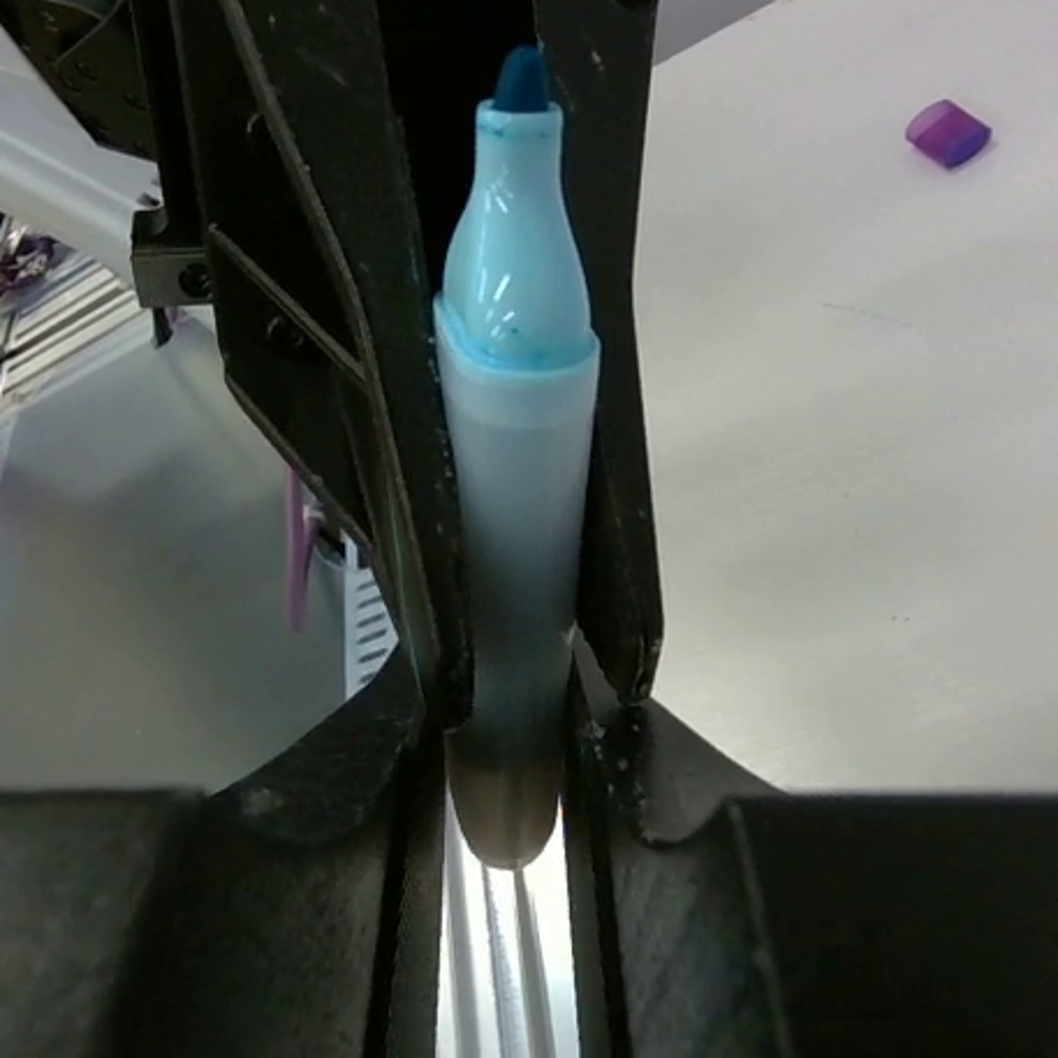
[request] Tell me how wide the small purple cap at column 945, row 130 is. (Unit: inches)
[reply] Best guess: 1.4 inches.
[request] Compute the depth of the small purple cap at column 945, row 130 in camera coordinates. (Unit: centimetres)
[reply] Roughly 43.4 centimetres from the viewpoint.
